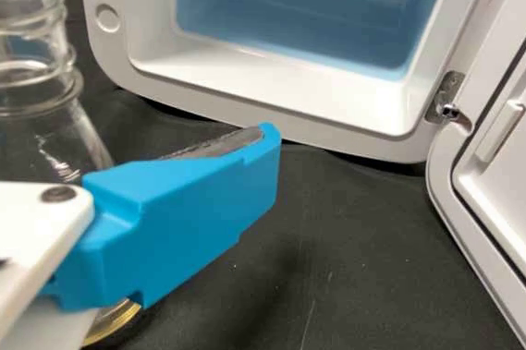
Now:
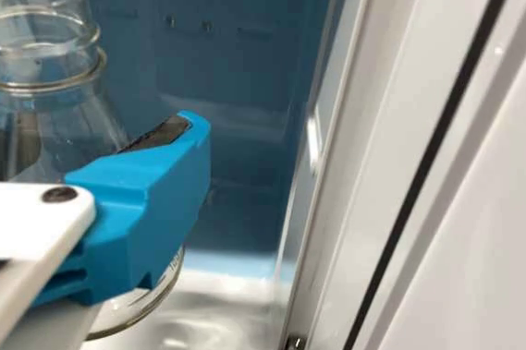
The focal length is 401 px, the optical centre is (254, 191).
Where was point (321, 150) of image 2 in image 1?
out of view
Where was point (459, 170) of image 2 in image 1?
out of view
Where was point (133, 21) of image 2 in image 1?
out of view
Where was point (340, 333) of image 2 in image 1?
out of view
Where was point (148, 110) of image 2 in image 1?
out of view
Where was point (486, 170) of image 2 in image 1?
out of view
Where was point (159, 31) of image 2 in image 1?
out of view
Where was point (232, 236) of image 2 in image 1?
[358, 53]
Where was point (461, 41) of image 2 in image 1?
out of view
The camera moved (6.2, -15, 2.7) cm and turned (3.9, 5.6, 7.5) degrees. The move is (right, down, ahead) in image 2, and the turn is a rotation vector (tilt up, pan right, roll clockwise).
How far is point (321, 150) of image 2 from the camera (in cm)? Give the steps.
Match in image 1: out of view, so can't triangulate
Estimated depth ~ 16.9 cm
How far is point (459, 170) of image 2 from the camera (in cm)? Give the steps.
Match in image 1: out of view, so can't triangulate
Estimated depth ~ 11.2 cm
